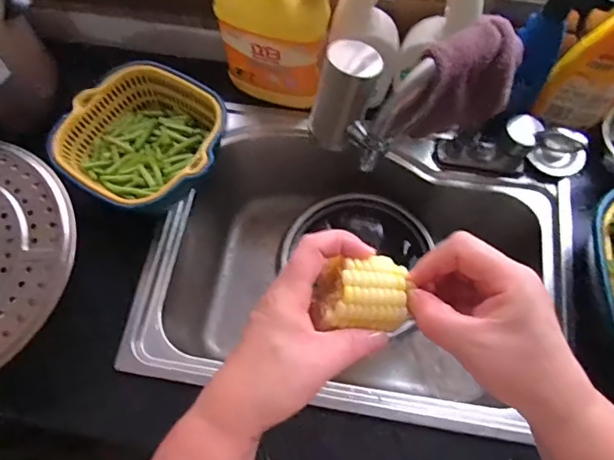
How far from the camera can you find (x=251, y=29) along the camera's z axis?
1.980ft

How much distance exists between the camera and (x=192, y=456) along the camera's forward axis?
0.813 feet

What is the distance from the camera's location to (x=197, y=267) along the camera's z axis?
2.395 feet

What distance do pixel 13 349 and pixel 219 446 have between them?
14.30 inches

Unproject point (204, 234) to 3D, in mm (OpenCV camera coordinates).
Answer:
(-172, 8, 767)

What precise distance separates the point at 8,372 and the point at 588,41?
35.41 inches

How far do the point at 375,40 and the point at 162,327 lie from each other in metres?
0.47

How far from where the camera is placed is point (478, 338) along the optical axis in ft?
0.89

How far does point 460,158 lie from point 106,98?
515 millimetres

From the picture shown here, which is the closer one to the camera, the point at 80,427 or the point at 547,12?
the point at 547,12

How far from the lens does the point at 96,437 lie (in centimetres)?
71.3

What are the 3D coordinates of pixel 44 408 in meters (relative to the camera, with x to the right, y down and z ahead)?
(-0.391, 0.266, 0.673)

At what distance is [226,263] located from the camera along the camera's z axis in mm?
836

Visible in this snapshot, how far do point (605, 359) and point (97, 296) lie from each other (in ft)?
2.57

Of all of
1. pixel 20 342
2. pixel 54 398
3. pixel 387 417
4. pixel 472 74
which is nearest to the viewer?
pixel 472 74

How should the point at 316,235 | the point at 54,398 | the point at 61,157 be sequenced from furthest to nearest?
the point at 54,398 > the point at 61,157 > the point at 316,235

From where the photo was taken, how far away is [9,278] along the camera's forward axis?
0.52m

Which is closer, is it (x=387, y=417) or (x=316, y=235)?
(x=316, y=235)

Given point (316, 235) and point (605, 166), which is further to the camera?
point (605, 166)

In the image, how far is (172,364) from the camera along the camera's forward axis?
60.2 centimetres

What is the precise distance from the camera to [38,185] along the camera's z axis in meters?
0.56

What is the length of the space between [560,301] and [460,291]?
1.268ft

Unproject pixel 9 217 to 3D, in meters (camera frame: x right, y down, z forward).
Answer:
(-0.352, -0.015, 0.542)
